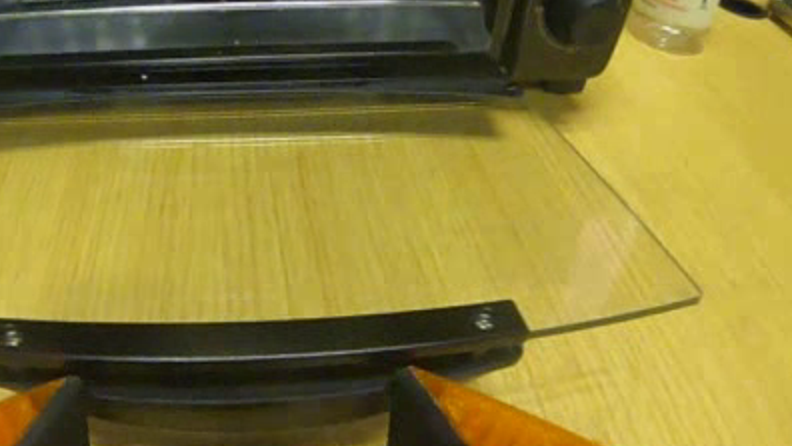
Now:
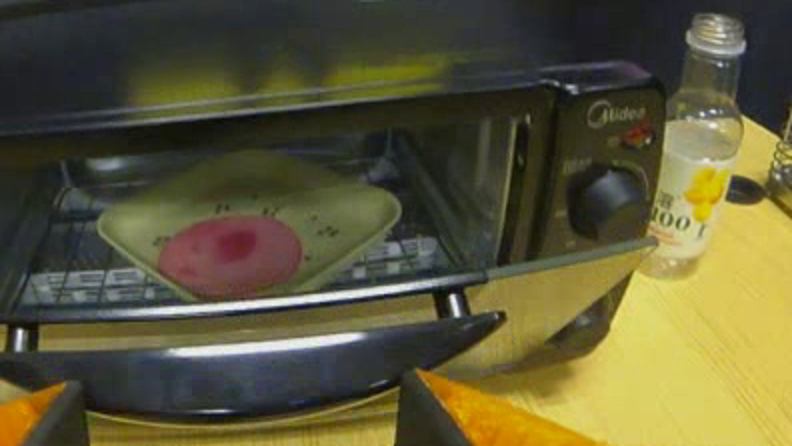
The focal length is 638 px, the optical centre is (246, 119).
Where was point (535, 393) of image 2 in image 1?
[542, 114]
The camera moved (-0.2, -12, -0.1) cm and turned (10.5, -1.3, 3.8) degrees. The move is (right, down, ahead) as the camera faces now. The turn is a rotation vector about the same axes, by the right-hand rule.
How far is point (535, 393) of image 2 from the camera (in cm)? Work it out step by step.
Same point in image 1: (542, 114)
Lens distortion: too large to triangulate
Depth ≈ 28.1 cm
